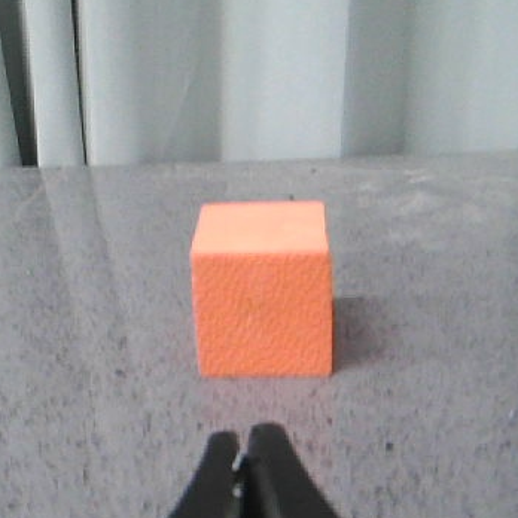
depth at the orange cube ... 0.302m
